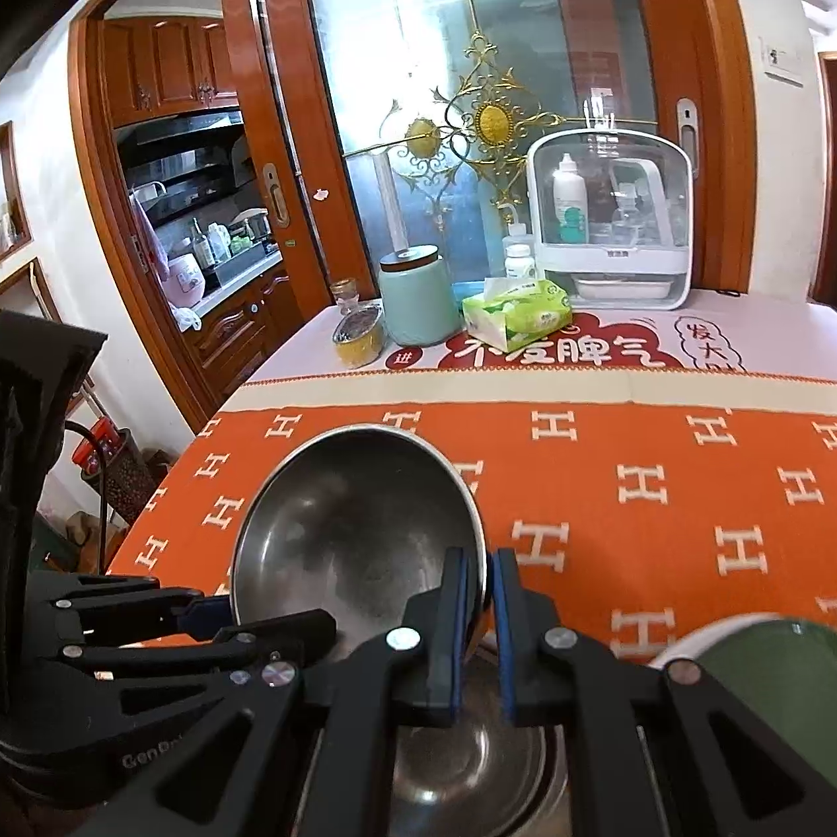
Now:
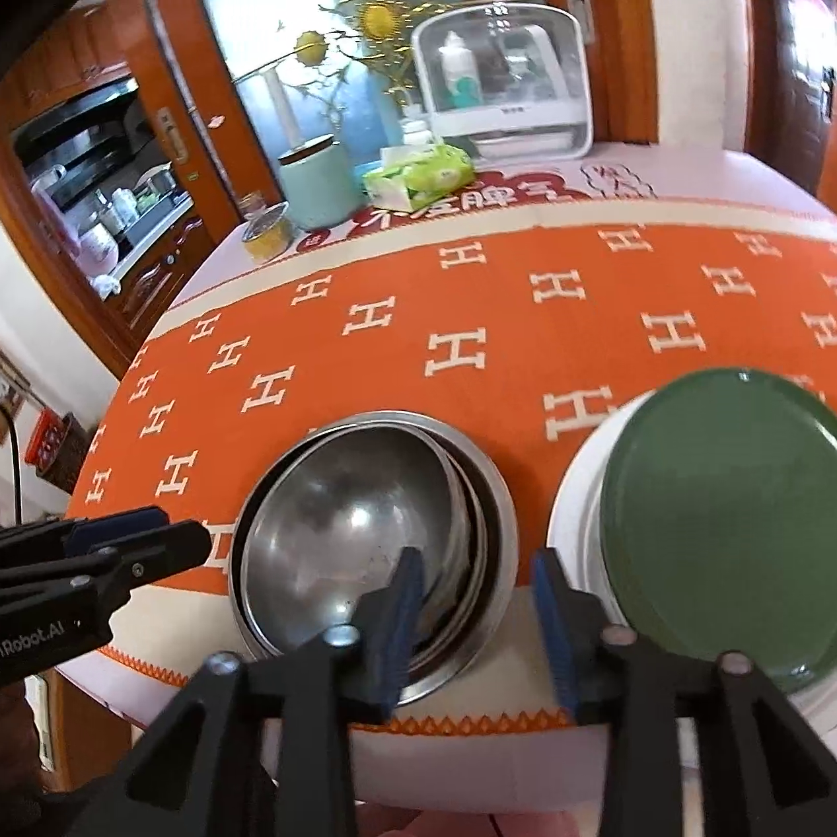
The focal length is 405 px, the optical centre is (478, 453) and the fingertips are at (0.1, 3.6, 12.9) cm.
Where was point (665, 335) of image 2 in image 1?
[733, 555]
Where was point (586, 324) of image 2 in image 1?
[663, 535]
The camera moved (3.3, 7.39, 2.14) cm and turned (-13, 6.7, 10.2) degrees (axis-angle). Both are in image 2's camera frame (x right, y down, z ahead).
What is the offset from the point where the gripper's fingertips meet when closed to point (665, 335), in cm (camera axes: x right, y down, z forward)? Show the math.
In image 1: (733, 555)
Lens distortion: too large to triangulate
Estimated depth ≈ 28.2 cm
Right of the camera ≈ 14.6 cm
Down from the camera ≈ -9.2 cm
Offset = (right, down, depth) − fingertips = (14.6, -9.2, 28.2) − (0.1, 3.6, 12.9) = (14.5, -12.8, 15.3) cm
Between the fingers? no
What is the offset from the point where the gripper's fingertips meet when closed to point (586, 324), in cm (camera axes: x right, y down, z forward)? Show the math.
In image 1: (663, 535)
Lens distortion: too large to triangulate
Estimated depth ≈ 30.1 cm
Right of the camera ≈ 8.6 cm
Down from the camera ≈ -10.2 cm
Offset = (right, down, depth) − fingertips = (8.6, -10.2, 30.1) − (0.1, 3.6, 12.9) = (8.5, -13.8, 17.2) cm
Between the fingers? no
